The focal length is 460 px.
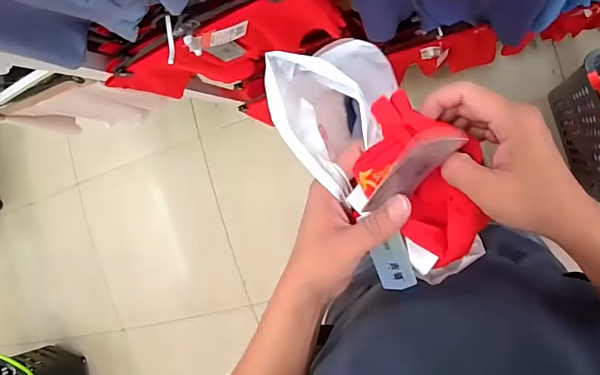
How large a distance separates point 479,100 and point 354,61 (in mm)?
225

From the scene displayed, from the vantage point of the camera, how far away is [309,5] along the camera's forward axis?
0.636 metres

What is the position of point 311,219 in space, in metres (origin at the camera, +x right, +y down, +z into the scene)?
(0.009, 0.024, 0.355)

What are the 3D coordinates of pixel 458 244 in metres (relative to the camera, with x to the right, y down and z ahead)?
(0.114, 0.042, 0.322)

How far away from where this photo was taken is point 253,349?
14.50 inches

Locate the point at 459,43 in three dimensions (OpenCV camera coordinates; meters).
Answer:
(0.340, -0.316, 0.933)

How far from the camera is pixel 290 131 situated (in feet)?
1.235

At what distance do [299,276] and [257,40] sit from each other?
19.00 inches

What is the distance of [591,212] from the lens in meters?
0.266

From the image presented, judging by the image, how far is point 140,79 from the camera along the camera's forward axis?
0.707 meters

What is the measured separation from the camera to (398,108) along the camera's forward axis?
0.309 m

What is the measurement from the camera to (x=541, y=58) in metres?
1.260

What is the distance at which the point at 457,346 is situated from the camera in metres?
0.290

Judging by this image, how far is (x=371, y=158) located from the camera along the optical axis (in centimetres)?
31.9
